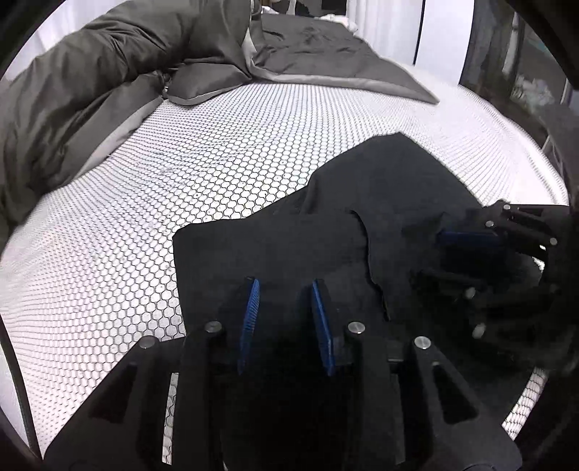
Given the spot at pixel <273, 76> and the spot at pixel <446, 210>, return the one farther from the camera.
spot at pixel <273, 76>
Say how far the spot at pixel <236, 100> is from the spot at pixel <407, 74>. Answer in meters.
0.496
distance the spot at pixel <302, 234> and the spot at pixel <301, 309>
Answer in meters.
0.056
